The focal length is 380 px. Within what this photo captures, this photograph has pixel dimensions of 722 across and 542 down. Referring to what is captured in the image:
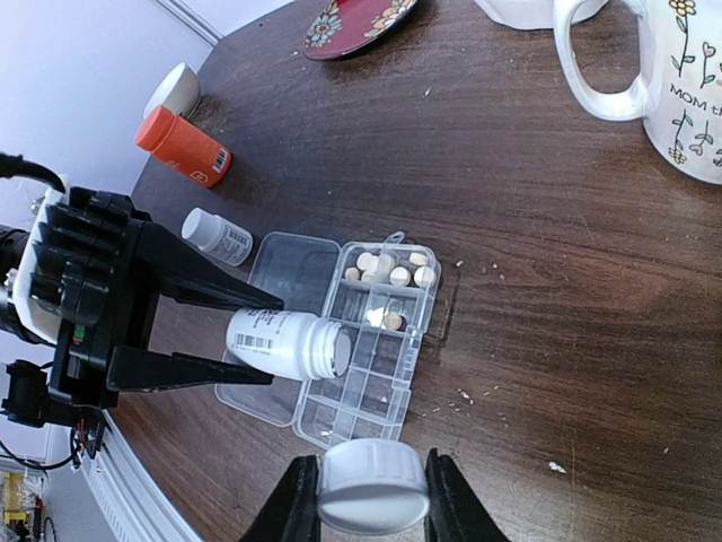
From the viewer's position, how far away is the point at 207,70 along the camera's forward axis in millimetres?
638

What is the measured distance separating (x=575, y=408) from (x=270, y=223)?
0.28 meters

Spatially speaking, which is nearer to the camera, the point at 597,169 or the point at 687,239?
the point at 687,239

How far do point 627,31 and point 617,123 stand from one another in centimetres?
9.6

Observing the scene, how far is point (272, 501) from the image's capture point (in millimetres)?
69

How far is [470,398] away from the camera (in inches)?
7.40

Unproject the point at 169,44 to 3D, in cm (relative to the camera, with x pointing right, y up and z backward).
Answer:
(-43.0, 48.7, -66.1)

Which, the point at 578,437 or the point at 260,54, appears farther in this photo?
the point at 260,54

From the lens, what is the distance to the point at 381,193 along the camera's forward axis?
0.889 ft

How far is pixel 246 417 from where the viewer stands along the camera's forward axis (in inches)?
10.56

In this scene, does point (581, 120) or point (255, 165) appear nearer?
point (581, 120)

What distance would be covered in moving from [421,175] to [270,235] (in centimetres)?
13.5

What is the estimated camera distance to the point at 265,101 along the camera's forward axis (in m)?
0.43

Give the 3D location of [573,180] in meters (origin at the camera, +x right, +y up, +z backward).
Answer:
(0.120, 0.051, -0.196)

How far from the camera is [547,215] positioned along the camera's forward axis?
0.20m

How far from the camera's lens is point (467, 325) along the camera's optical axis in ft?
0.67

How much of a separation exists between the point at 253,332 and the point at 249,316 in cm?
1.0

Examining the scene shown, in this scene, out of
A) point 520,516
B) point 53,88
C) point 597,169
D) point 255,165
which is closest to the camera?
point 520,516

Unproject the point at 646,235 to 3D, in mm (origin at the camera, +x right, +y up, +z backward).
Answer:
(146, 17, -162)

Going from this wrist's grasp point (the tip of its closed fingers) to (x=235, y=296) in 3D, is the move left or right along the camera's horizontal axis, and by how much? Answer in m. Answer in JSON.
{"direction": "left", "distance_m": 0.065}

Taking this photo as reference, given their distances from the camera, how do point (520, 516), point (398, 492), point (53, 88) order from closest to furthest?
point (398, 492)
point (520, 516)
point (53, 88)

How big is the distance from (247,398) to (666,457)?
10.79 inches

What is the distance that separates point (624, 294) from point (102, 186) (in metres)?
0.81

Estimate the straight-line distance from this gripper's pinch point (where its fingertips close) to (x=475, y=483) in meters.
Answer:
0.11

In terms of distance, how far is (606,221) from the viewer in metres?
0.18

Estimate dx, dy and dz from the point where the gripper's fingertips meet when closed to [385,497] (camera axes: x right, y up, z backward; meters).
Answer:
(0.003, 0.002, 0.015)

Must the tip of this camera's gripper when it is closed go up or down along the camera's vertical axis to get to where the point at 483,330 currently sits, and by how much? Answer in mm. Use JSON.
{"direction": "up", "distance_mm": 21}
